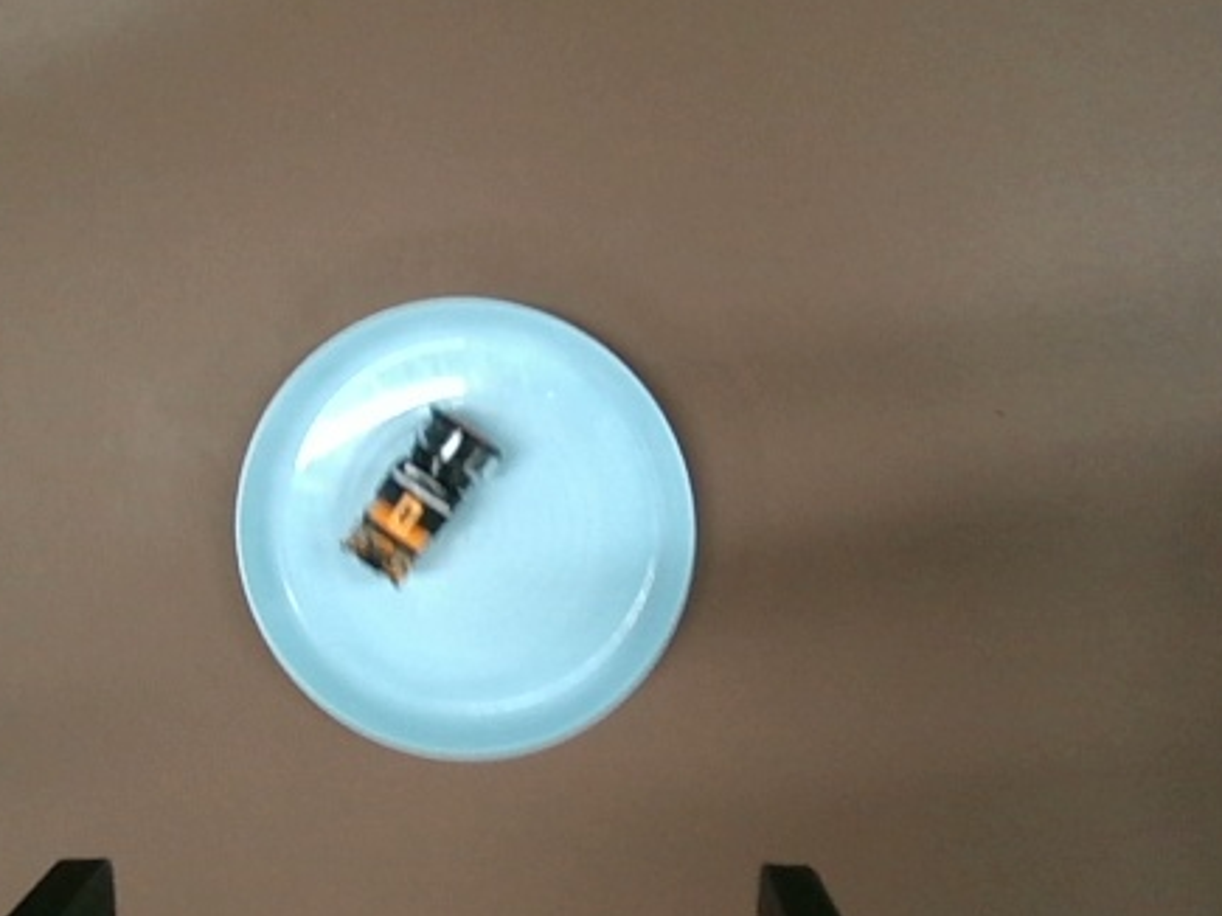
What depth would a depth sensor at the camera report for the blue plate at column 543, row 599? 0.454 m
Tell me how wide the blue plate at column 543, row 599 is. 0.185 m
